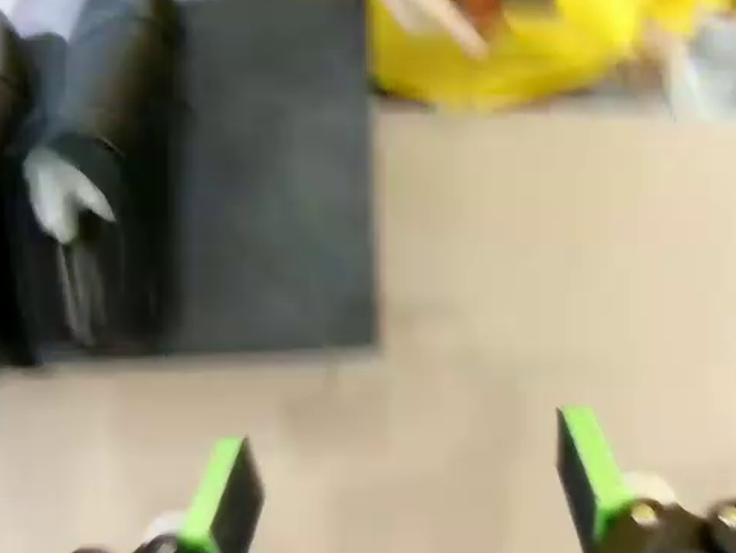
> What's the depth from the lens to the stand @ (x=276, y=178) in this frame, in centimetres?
It's 33.3 cm away.
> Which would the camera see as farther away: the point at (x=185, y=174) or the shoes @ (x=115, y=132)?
It would be the point at (x=185, y=174).
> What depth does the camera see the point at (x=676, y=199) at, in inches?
Approximately 16.5 in.
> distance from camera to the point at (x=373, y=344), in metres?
About 0.335 m from the camera.
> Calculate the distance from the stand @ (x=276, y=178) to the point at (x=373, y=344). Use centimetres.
approx 11.8 cm
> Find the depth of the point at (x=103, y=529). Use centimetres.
Depth: 36.9 cm.
